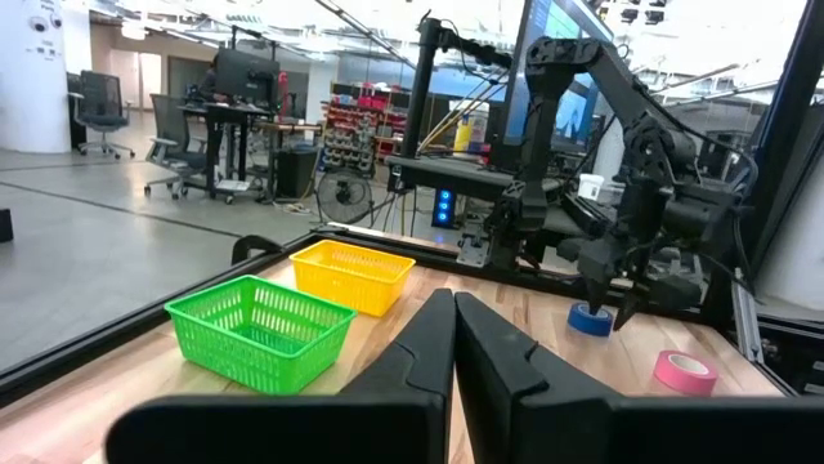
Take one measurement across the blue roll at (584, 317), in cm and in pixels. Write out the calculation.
Physical size ≈ 6.6 cm
Edges: (569, 313), (610, 326)
Size in the image = √((610 - 569)² + (326 - 313)²) = 43 px
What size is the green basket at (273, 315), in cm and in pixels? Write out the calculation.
Physical size ≈ 18.6 cm
Edges: (168, 302), (335, 360)
Size in the image = √((335 - 168)² + (360 - 302)²) = 177 px
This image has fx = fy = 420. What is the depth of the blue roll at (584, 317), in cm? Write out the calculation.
Depth = focal length · physical size / size in the image = 420 · 6.6 / 43 = 64.5 cm
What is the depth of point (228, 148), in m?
3.958
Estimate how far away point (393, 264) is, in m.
0.717
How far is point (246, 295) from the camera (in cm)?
53.6
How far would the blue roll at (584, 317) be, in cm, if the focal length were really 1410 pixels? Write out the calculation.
Depth = focal length · physical size / size in the image = 1410 · 6.6 / 43 = 216.4 cm
